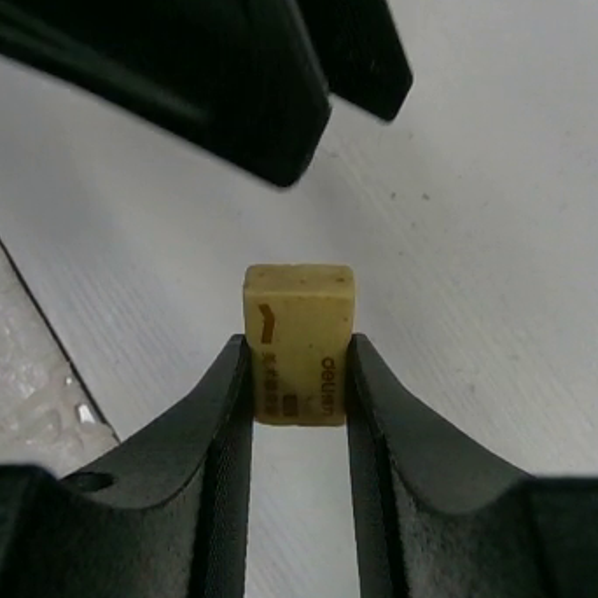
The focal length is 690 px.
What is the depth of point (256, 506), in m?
0.064
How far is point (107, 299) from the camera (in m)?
0.336
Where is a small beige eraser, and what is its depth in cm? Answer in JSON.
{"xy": [298, 319], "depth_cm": 13.3}
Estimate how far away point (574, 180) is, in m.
0.341
